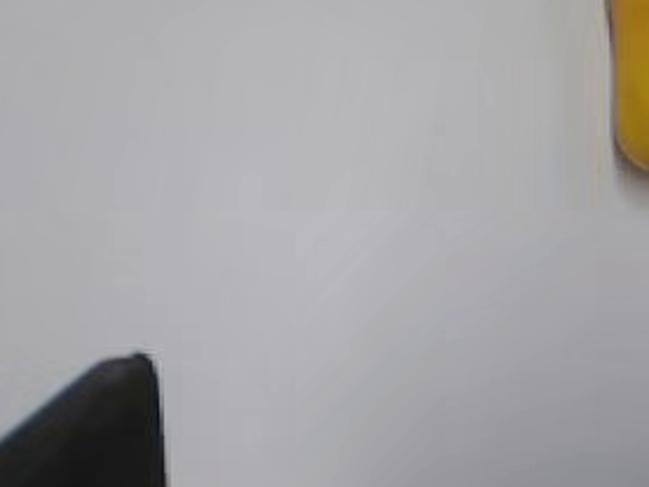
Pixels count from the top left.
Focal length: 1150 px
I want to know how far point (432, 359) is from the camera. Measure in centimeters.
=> 36.9
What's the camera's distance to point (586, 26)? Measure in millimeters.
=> 393
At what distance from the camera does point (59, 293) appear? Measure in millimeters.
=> 387
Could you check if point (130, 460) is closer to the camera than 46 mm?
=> No.
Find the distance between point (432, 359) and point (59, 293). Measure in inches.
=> 4.8
